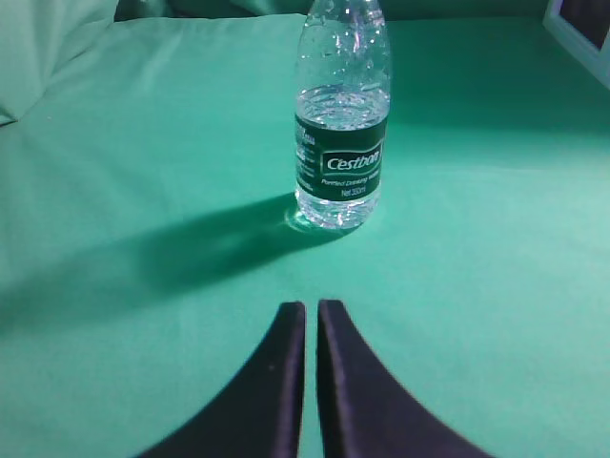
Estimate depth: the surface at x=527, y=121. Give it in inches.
Roughly 18 in
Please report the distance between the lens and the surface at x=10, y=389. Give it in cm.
Roughly 24 cm
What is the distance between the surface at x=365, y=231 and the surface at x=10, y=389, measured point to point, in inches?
Roughly 9 in
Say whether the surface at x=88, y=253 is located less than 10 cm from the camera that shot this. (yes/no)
No
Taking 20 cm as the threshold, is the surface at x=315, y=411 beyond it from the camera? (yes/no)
No
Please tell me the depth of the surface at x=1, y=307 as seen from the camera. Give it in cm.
Roughly 28 cm
